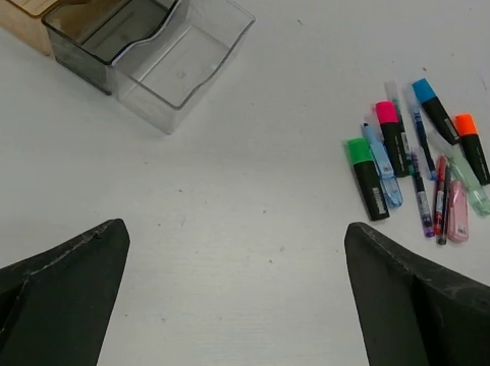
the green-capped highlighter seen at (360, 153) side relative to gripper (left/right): right
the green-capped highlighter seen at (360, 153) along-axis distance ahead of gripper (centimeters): 26.2
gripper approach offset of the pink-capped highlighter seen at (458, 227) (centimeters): 19.5
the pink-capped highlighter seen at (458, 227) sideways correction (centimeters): 26.7 to the right
